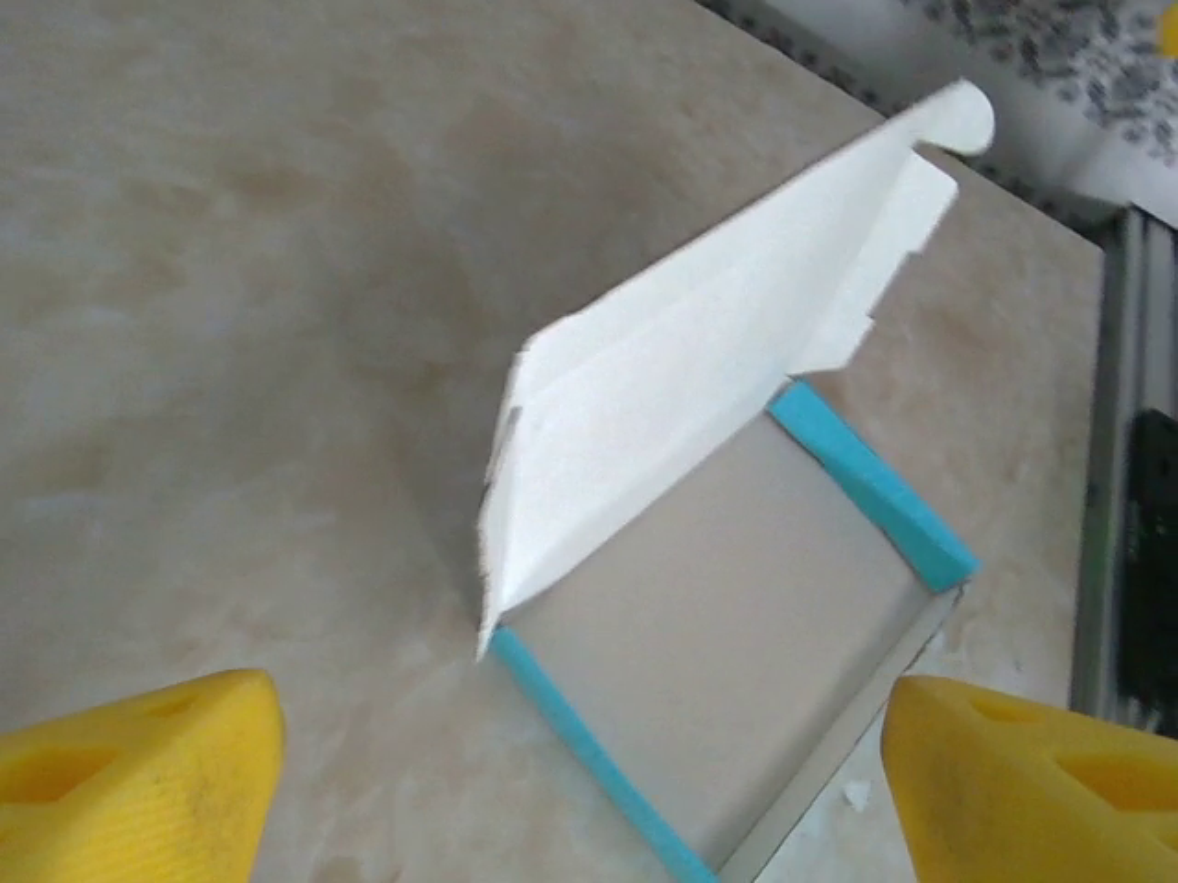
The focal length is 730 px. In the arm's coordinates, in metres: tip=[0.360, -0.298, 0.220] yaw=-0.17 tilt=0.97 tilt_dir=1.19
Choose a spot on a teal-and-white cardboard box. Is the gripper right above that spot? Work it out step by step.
Teal-and-white cardboard box: pixel (713, 578)
Spot straight below the gripper: (423, 786)
Gap right in the image ≈ 0.123 m
Gap up in the image ≈ 0.091 m
Image right, in the arm's axes = (cos(yaw), sin(yaw)) = (cos(-0.17), sin(-0.17)) = (0.986, -0.169)
Image up, in the arm's axes = (-sin(yaw), cos(yaw)) = (0.169, 0.986)
Move = gap right × image right + gap up × image up = 0.123 × (0.986, -0.169) + 0.091 × (0.169, 0.986) = (0.137, 0.069) m
Goal = tip + move = (0.360, -0.298) + (0.137, 0.069) = (0.497, -0.229) m
Distance to move = √(0.137² + 0.069²) = 0.153 m
Lined up (within 0.02 m)? 0.153 ≥ 0.02, so no
